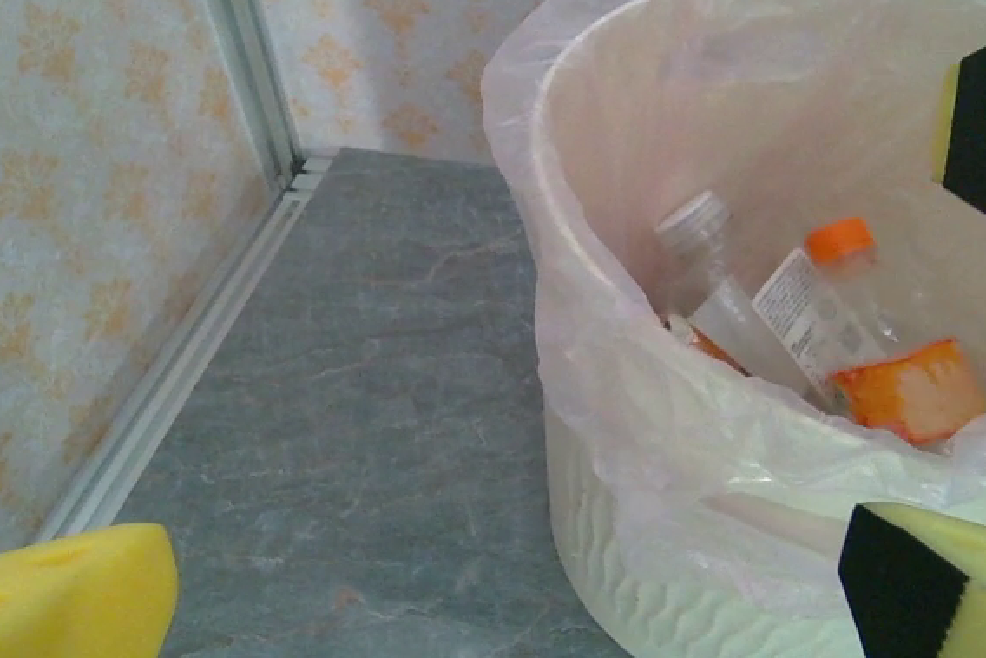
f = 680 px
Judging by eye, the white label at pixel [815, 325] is 365 millimeters from the camera.
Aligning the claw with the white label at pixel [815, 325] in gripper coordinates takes 166 millimeters to the right and 105 millimeters down.
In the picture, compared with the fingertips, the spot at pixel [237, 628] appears lower.
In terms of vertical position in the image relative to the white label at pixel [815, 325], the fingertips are further down.
